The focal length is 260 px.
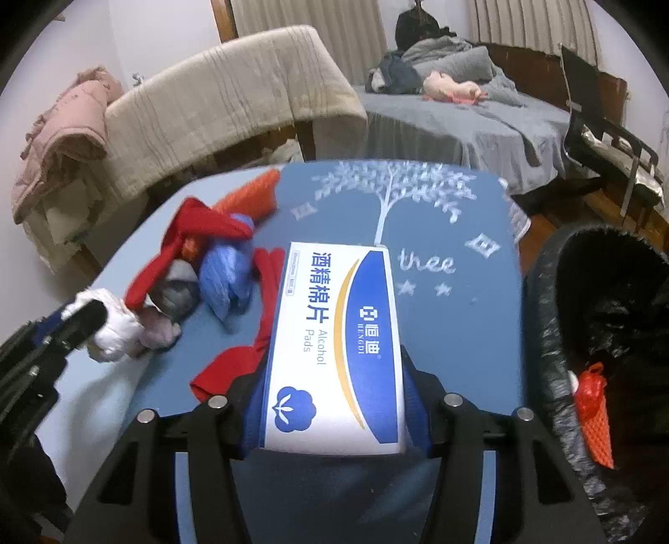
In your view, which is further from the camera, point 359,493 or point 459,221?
point 459,221

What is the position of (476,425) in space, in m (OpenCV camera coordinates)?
(0.043, 0.043, 0.061)

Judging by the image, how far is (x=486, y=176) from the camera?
28.1cm

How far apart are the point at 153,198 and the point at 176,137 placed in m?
1.632

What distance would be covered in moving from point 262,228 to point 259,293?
0.314 feet

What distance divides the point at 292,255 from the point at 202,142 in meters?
0.576

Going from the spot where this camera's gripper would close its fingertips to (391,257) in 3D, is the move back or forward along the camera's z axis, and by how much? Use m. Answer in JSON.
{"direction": "forward", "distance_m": 0.076}

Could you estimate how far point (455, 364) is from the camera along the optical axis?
13.8 cm

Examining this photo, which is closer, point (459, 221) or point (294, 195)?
point (459, 221)

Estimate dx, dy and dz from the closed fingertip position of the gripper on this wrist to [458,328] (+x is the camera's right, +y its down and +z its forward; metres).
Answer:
(0.079, -0.008, 0.024)

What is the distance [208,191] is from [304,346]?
0.404 meters

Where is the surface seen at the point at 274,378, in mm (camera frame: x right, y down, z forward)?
(-23, 35, 92)

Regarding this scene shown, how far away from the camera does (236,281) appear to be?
0.174 meters

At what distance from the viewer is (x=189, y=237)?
18.6cm

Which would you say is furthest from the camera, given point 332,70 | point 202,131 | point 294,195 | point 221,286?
point 202,131

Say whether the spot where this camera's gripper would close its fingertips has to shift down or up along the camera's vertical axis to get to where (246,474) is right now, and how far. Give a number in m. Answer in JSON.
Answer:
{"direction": "down", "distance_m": 0.072}

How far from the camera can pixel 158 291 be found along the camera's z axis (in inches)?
6.62

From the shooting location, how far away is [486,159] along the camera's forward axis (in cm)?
63.3

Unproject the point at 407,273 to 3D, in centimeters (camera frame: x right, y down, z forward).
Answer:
(5.6, -0.9, 19.1)

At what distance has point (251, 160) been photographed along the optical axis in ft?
6.307

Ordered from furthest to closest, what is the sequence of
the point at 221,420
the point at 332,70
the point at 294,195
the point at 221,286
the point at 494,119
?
1. the point at 494,119
2. the point at 332,70
3. the point at 294,195
4. the point at 221,286
5. the point at 221,420

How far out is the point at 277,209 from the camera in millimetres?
290

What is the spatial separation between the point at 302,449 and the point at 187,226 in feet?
0.612

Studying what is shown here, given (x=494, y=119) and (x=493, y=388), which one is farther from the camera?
(x=494, y=119)

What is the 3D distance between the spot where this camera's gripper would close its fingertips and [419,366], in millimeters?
53

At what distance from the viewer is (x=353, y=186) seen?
298mm

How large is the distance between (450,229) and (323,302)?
0.538 ft
